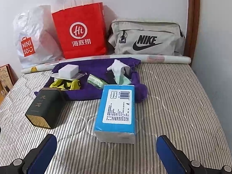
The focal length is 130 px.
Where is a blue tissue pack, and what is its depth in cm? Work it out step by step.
Pixel: (118, 110)
Edges: (97, 113), (135, 114)
Size in the image = √((135 − 97)² + (114 − 113)²) = 38 px
Physical size ≈ 8.9 cm
Distance from the camera = focal length × physical size ÷ size in the image = 130 × 8.9 ÷ 38 = 30.4 cm
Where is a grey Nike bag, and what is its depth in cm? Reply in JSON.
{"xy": [146, 38], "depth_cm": 51.3}
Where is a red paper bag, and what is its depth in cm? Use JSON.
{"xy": [81, 30], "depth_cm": 53.5}
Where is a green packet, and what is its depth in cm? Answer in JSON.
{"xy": [97, 81], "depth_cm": 40.5}
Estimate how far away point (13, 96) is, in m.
0.503
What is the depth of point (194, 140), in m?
0.278
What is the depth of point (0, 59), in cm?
74.9
